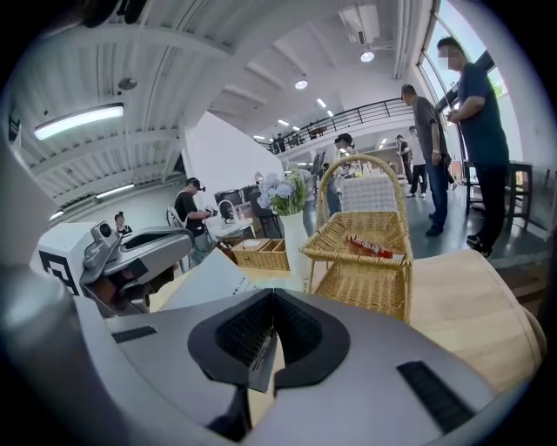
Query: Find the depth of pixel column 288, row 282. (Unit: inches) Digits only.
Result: 13.8
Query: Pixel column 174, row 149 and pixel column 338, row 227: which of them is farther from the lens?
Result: pixel column 174, row 149
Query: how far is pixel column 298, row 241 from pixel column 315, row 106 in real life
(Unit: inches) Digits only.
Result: 238.2
